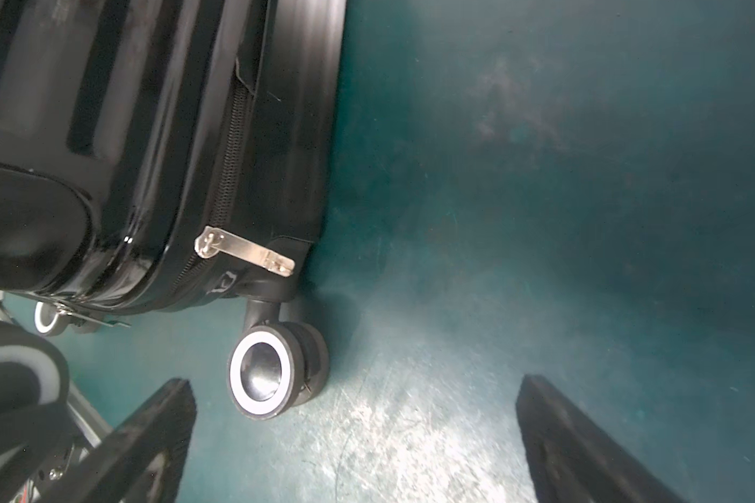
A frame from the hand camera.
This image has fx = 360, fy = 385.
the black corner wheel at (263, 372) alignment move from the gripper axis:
left: 53 millimetres, down: 106 millimetres
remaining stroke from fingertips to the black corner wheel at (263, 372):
97 millimetres
